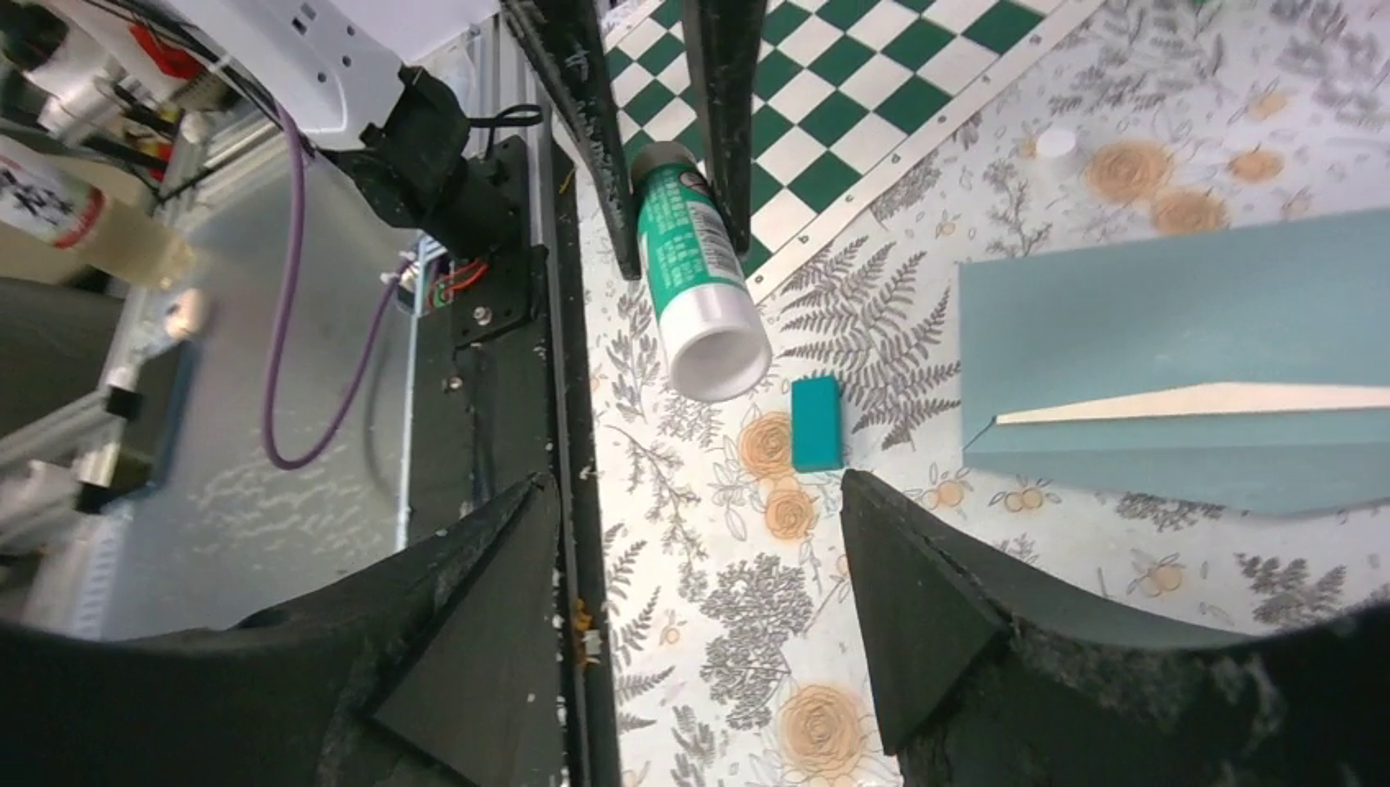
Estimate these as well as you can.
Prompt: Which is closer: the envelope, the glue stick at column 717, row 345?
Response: The glue stick.

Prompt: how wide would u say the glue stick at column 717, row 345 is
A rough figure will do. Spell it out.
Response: Two centimetres.

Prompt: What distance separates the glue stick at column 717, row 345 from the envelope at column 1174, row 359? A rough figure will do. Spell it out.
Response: Twenty-nine centimetres.

